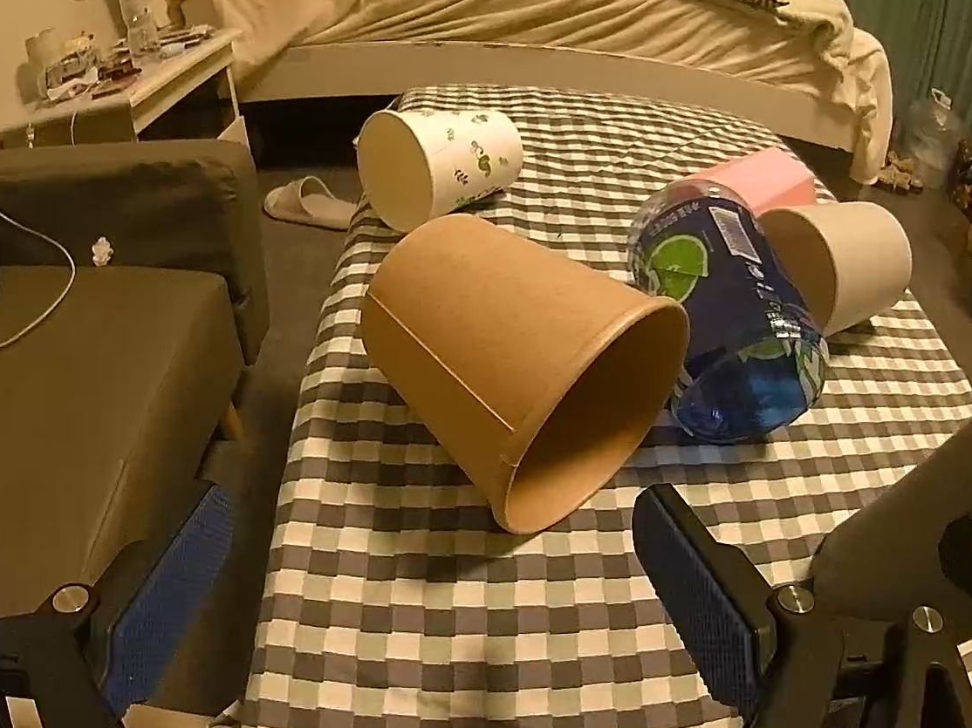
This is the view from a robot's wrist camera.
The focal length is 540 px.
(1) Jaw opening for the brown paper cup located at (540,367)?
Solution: approximately 7.1 centimetres
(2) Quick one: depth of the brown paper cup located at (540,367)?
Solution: approximately 13.3 centimetres
